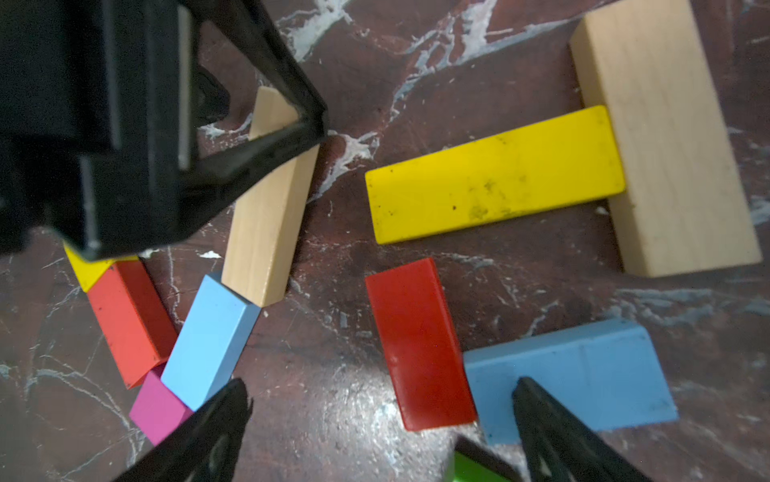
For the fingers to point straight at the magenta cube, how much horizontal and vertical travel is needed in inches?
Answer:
left by 4.6, then down by 2.1
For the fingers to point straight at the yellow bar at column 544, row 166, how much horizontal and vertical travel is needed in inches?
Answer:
right by 2.3, then up by 2.6
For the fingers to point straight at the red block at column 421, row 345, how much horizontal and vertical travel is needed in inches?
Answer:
right by 0.6, then up by 0.1
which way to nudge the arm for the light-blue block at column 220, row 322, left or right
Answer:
left
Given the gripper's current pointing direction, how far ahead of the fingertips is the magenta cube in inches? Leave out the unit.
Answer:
1.0
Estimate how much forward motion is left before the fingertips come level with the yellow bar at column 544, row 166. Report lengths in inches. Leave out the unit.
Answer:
1.5
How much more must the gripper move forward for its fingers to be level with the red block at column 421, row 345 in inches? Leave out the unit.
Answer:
0.6
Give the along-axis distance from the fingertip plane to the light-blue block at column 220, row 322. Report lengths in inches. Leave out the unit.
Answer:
1.5
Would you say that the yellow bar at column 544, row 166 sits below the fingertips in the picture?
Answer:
no
